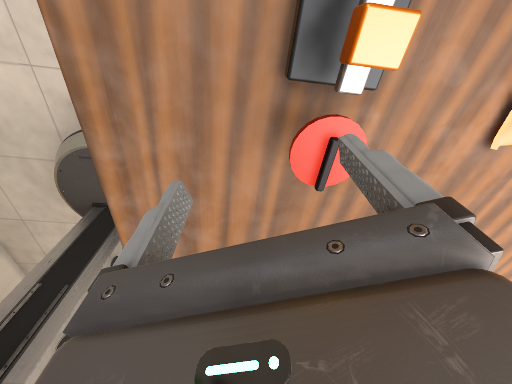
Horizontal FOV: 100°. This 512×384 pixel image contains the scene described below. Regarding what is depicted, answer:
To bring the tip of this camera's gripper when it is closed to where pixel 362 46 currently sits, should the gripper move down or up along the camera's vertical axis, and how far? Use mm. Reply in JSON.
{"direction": "up", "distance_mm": 86}

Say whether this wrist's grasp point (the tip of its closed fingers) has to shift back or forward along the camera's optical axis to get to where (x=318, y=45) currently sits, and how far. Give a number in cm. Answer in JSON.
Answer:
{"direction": "forward", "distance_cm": 5.6}

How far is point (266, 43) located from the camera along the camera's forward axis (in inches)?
8.92

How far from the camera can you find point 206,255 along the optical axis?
0.226 ft

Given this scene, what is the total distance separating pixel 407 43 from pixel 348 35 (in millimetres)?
40

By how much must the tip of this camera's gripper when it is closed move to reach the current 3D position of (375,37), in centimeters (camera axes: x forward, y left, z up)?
(-0.6, -7.9, 9.1)

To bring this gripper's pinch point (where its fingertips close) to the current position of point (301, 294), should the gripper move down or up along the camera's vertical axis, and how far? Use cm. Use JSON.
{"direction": "down", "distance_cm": 3.9}

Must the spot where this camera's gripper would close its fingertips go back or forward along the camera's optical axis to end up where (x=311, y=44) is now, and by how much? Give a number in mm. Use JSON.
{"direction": "forward", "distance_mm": 55}

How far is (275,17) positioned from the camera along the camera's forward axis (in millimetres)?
215

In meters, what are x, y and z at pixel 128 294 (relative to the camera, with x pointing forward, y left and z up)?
(0.065, 0.039, -0.031)

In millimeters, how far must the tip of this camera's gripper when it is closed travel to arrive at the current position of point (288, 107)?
148

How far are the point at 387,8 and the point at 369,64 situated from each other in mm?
31

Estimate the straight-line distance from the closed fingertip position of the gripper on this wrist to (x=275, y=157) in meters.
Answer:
0.155

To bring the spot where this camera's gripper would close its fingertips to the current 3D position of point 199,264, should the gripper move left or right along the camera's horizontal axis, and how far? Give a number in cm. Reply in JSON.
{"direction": "left", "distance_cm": 2.0}

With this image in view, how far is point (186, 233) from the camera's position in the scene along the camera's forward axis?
1.250 feet

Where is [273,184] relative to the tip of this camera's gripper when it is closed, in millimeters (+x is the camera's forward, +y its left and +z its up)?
(175, -24, -3)

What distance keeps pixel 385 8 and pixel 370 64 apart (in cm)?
3.1

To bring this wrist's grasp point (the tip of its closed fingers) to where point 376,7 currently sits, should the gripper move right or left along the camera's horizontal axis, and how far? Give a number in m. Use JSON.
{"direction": "right", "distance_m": 0.075}

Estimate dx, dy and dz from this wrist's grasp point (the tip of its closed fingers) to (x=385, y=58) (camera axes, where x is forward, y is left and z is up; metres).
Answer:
(0.001, -0.090, 0.081)

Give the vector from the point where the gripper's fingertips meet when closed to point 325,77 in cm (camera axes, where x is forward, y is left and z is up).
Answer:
(7.1, -7.0, 10.5)
